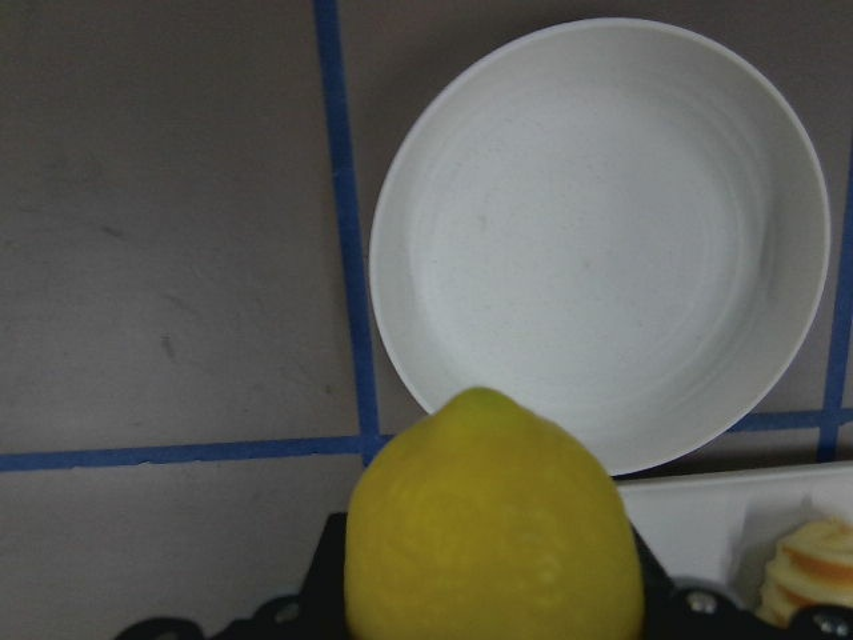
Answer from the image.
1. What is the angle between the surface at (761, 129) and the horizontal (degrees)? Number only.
40
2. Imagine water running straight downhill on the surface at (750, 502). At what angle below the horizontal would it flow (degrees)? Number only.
1
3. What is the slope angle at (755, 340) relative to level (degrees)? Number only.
48
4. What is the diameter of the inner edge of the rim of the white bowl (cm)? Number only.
19.0
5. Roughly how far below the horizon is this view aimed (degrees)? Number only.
73
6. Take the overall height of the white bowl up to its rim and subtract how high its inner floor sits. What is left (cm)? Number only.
2.4
